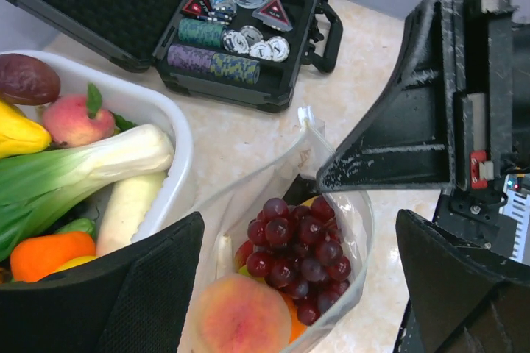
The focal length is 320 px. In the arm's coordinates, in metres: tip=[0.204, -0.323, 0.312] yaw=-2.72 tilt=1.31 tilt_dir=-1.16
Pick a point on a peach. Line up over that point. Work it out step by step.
Peach: at (76, 130)
Spot straight below the gripper: (297, 262)
Offset right in the picture ≈ -0.254 m
Offset up in the picture ≈ 0.157 m
Picture right, in the arm's axes = (cos(yaw), sin(yaw)) = (cos(-2.72), sin(-2.72)) = (-0.912, -0.409)
Picture up, in the arm's axes = (-sin(yaw), cos(yaw)) = (0.409, -0.912)
Move = offset right * picture right + offset up * picture up = -0.254 * (-0.912, -0.409) + 0.157 * (0.409, -0.912) = (0.296, -0.039) m
Target = tip + move = (0.204, -0.323) + (0.296, -0.039) = (0.500, -0.362) m
Distance to move = sqrt(0.296^2 + (-0.039)^2) = 0.299 m
Lined up before the move (within 0.02 m)? 0.299 >= 0.02, so no
